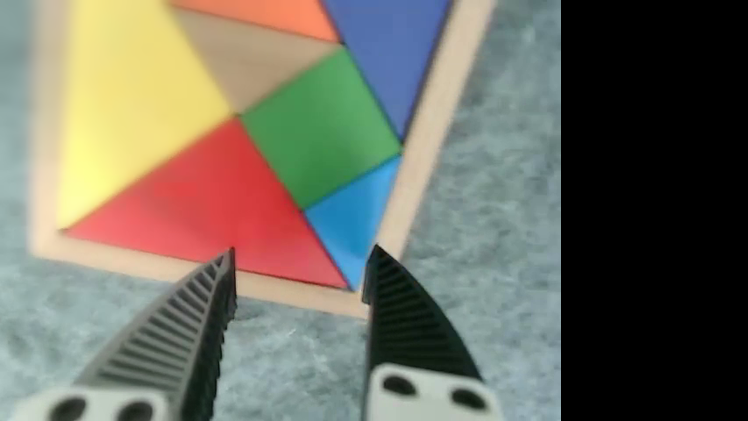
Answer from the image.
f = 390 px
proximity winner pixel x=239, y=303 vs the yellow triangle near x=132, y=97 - The yellow triangle near x=132, y=97.
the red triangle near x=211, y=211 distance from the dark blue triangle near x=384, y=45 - 7 centimetres.
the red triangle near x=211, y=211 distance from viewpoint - 13 centimetres.
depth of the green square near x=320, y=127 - 12 centimetres.
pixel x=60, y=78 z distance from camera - 11 centimetres.
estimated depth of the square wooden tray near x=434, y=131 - 12 centimetres.
